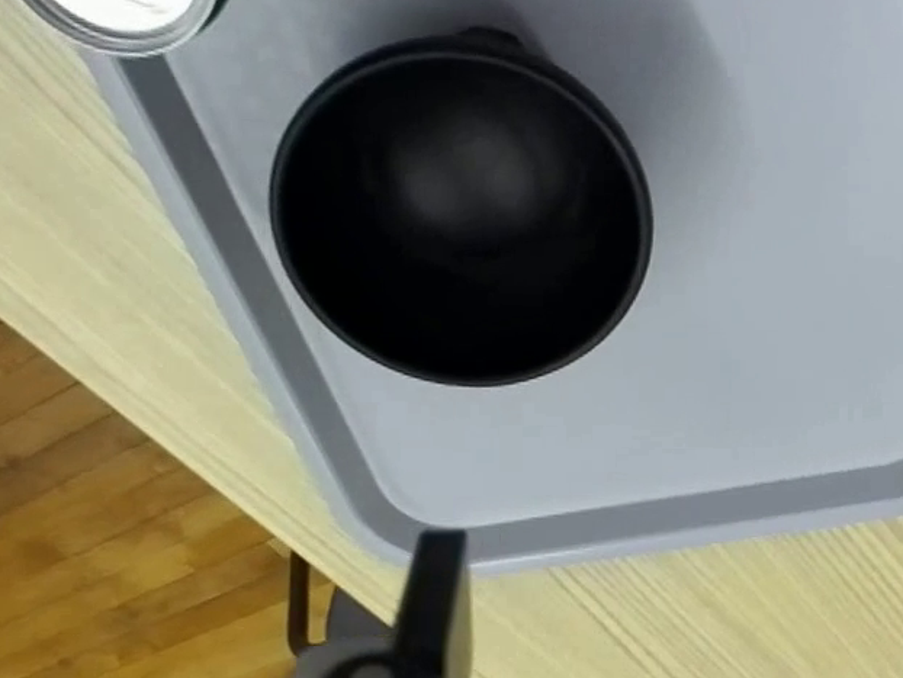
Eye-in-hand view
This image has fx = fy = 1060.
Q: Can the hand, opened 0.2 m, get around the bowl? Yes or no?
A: Yes
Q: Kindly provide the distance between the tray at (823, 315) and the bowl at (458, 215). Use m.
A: 0.153 m
